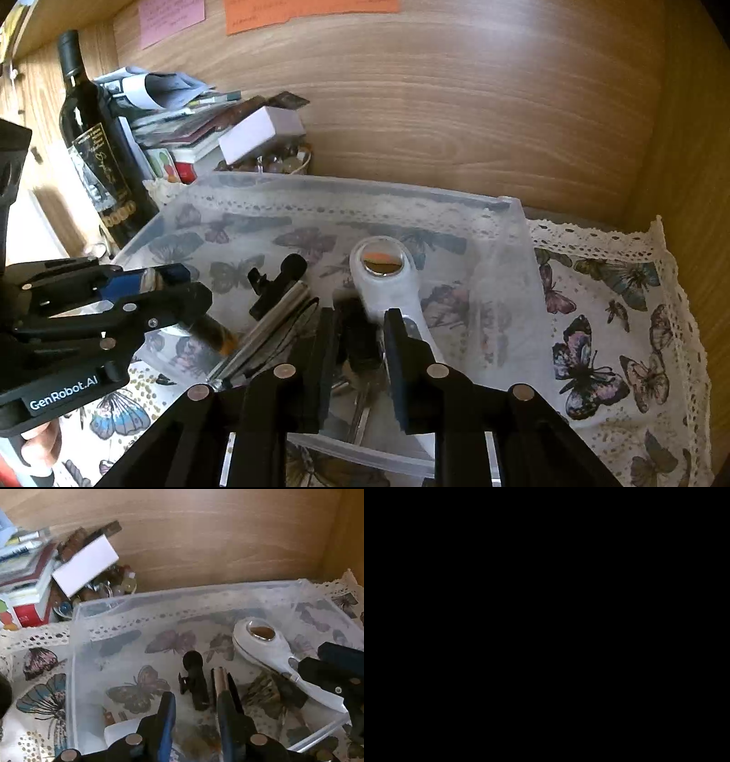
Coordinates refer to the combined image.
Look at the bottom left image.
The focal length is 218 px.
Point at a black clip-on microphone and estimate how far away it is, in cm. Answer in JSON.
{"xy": [195, 680], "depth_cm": 19.2}
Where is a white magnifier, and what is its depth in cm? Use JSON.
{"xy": [264, 641], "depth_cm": 20.0}
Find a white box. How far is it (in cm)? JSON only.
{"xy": [85, 563], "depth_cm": 19.2}
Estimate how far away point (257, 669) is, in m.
0.222
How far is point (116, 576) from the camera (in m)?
0.239
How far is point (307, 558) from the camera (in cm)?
39.2
